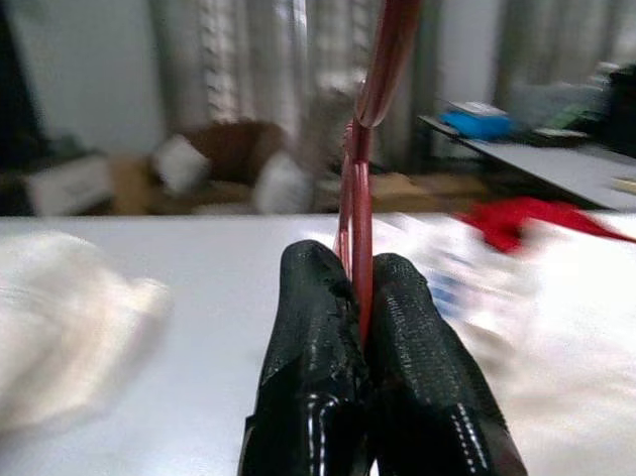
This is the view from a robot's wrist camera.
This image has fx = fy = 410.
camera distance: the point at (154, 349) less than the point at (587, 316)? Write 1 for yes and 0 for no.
0

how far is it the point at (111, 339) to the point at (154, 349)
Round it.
2in

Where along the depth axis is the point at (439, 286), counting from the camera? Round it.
13in

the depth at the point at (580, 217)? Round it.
23in

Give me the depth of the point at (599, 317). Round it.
10in

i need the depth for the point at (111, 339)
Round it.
14in

